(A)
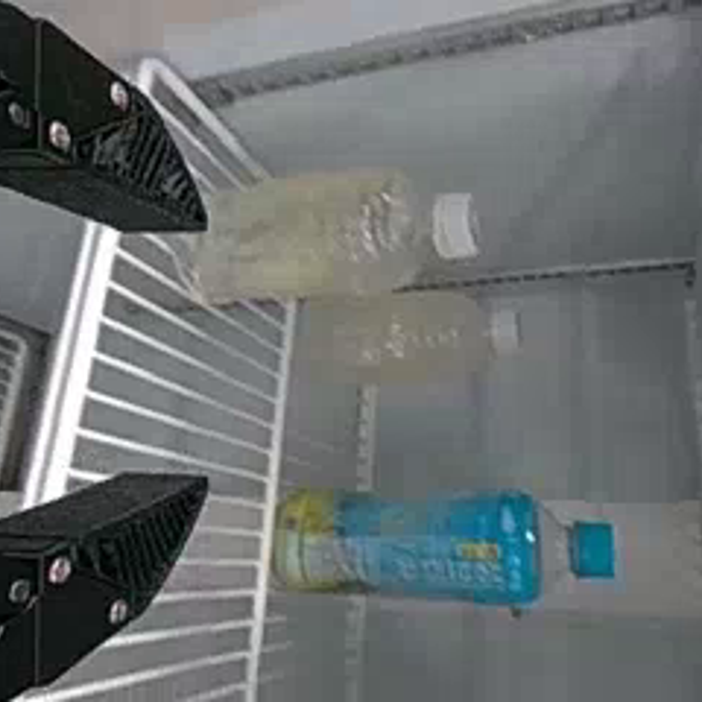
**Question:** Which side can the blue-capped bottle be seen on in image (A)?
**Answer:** right

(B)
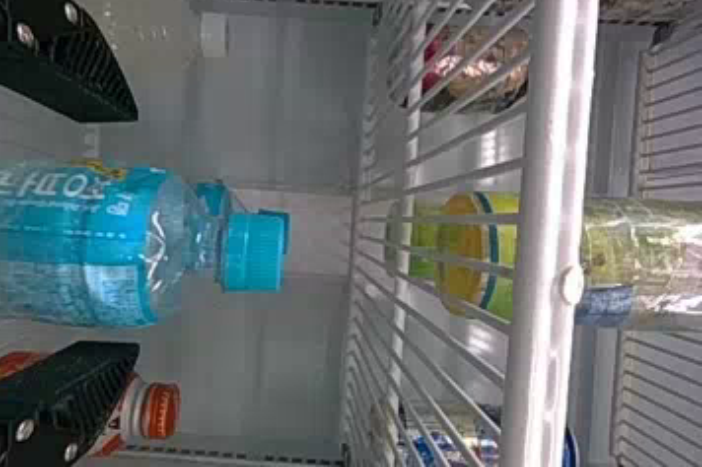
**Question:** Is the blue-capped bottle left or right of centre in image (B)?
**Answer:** left

